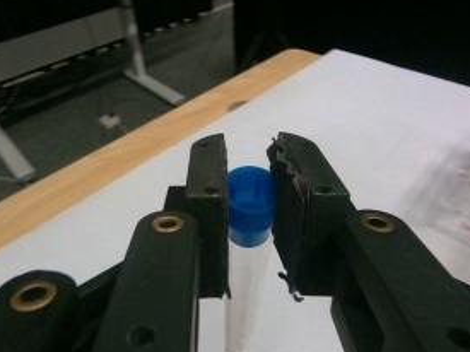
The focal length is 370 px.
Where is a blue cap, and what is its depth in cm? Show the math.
Pixel: (252, 192)
Endpoints: (252, 166), (252, 246)
Size in pixels = 246 - 166 = 80 px
Physical size ≈ 2.1 cm
Distance = focal length * physical size / size in pixels = 370 * 2.1 / 80 = 9.7 cm
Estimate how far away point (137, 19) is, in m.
2.315
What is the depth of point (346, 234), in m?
0.071
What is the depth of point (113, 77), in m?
2.044
